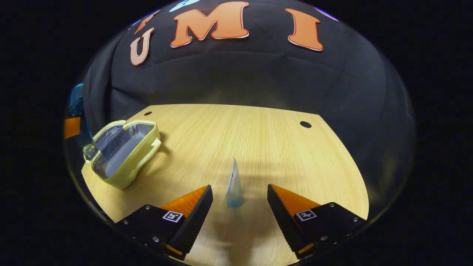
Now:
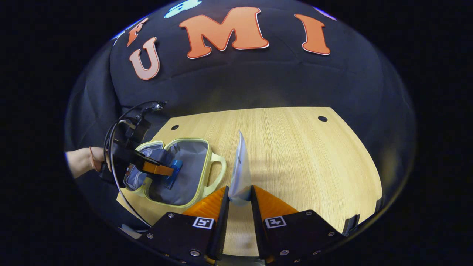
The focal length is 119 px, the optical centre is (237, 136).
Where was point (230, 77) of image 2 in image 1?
[206, 67]
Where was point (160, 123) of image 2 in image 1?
[138, 109]
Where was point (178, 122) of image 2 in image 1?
[153, 110]
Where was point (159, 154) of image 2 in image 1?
[117, 132]
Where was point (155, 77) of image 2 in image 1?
[142, 63]
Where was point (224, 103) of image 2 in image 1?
[197, 95]
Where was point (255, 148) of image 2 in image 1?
[205, 143]
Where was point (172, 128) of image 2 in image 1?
[145, 114]
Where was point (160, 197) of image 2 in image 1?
[104, 174]
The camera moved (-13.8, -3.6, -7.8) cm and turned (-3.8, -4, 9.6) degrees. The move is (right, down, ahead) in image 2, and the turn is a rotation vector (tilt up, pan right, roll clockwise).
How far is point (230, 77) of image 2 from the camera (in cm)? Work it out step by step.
Same point in image 1: (206, 67)
Lens distortion: too large to triangulate
Depth by eye ≈ 51.0 cm
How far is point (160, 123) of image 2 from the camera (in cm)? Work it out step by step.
Same point in image 1: (138, 109)
Lens distortion: too large to triangulate
Depth by eye ≈ 80.5 cm
